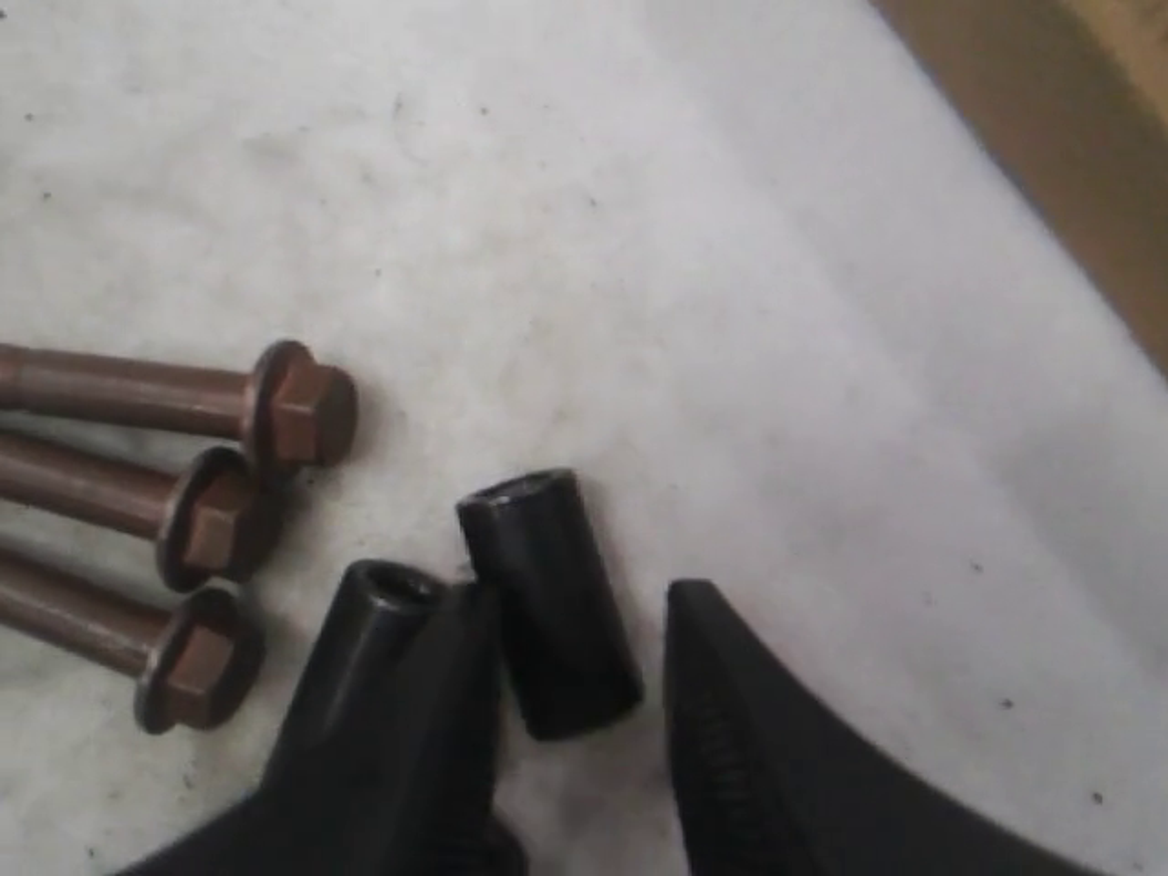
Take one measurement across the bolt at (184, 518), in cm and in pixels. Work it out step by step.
Real size ≈ 3.3 cm
Opposite edges: (40, 508), (279, 525)
Size in the image = sqrt((279 - 40)^2 + (525 - 508)^2) = 240 px
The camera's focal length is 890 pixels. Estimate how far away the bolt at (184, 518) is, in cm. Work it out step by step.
Depth = focal length * real size / size in the image = 890 * 3.3 / 240 = 12.2 cm
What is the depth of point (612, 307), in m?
0.135
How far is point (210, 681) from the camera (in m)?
0.123
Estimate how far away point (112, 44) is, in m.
0.135
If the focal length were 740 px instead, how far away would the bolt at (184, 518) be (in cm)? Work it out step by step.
Depth = focal length * real size / size in the image = 740 * 3.3 / 240 = 10.2 cm
